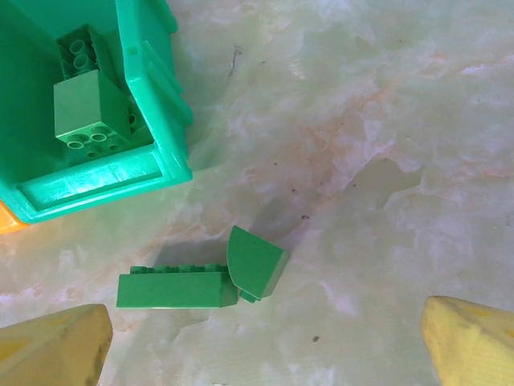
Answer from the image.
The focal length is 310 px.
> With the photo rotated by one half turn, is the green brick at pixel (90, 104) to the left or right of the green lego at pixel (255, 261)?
right
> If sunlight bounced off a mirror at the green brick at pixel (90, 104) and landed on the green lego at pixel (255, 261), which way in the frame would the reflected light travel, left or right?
right
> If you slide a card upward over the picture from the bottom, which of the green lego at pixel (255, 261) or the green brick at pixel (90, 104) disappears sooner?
the green lego
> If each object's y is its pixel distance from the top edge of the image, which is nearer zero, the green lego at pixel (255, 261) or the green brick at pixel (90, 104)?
the green brick
